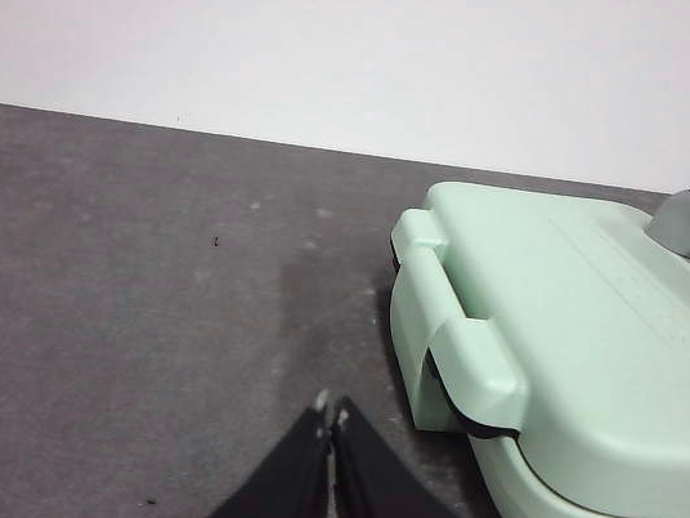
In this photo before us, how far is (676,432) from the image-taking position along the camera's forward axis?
0.207 metres

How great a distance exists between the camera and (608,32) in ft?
2.262

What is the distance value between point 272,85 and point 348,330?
39.4 cm

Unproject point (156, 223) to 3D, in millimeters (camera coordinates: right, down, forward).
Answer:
(-147, -28, 454)

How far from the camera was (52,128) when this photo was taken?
0.608 metres

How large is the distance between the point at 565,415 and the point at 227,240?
0.995 feet

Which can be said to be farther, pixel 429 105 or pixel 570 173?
pixel 570 173

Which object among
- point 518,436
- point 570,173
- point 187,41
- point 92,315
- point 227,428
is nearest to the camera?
point 518,436

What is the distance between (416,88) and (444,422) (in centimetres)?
49.2

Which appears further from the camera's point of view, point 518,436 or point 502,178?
point 502,178

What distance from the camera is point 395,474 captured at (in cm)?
8.7

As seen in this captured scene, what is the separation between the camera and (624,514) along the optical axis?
0.689 feet

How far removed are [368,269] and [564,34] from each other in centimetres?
42.4

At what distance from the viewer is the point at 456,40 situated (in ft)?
2.215

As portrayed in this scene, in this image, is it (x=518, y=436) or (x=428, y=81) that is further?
(x=428, y=81)

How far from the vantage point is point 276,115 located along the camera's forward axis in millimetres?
687

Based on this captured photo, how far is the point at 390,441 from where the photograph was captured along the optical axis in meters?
0.293

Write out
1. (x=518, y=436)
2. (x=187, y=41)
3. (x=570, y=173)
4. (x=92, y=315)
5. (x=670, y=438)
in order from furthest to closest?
(x=570, y=173) → (x=187, y=41) → (x=92, y=315) → (x=518, y=436) → (x=670, y=438)

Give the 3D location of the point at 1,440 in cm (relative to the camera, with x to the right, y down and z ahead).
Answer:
(-14.9, 7.9, 25.0)

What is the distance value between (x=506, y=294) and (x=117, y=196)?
345mm

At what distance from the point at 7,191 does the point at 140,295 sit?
0.185 m

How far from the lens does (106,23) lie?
619mm

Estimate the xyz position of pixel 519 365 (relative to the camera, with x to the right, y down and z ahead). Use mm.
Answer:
(70, 43, 234)
